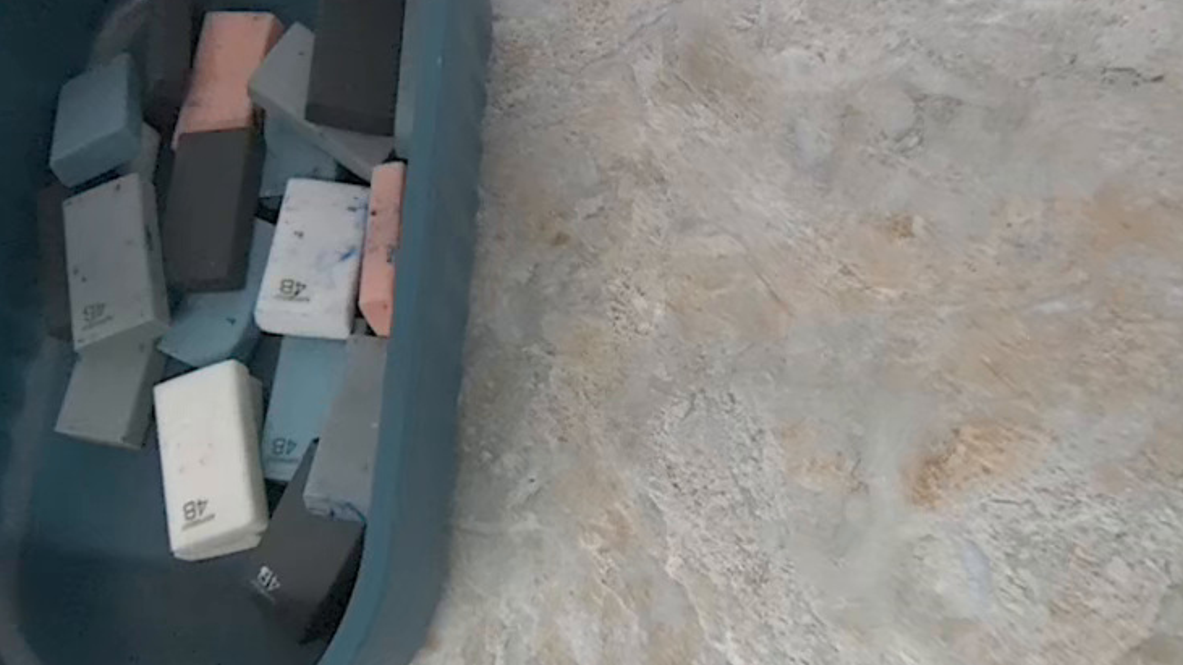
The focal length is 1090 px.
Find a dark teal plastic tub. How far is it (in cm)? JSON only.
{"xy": [10, 646], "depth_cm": 30.4}
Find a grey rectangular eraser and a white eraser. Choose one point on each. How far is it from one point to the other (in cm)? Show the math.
Grey rectangular eraser: at (345, 429), depth ≈ 26.9 cm
White eraser: at (204, 403), depth ≈ 29.2 cm
Difference in the image plane ≈ 4.4 cm
Depth difference = 29.2 − 26.9 = 2.3 cm
Total distance = √(difference in the image plane² + depth difference²) = √(4.4² + 2.3²) = 5.0 cm
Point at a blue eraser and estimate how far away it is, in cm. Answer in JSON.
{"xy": [96, 127], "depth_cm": 32.2}
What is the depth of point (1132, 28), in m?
0.290
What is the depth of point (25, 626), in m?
0.307
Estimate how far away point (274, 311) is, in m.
0.292
